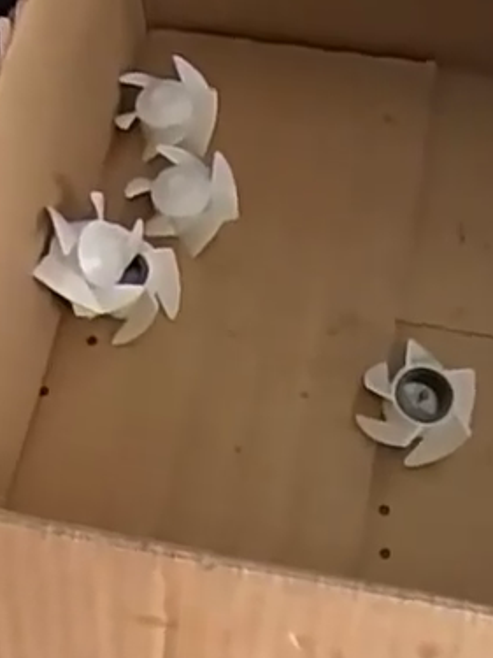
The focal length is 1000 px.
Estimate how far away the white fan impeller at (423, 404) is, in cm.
38.4
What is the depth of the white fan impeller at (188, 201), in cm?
41.8
